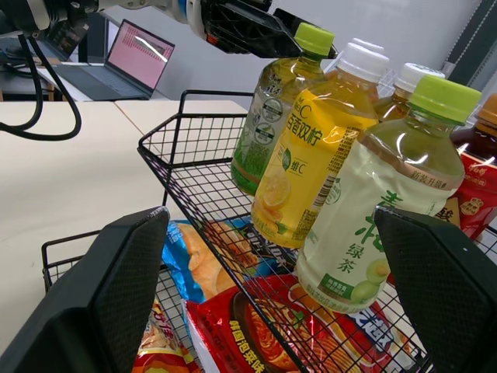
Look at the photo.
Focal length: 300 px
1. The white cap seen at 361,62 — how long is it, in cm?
About 2.9 cm
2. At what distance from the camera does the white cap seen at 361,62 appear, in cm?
About 19.2 cm
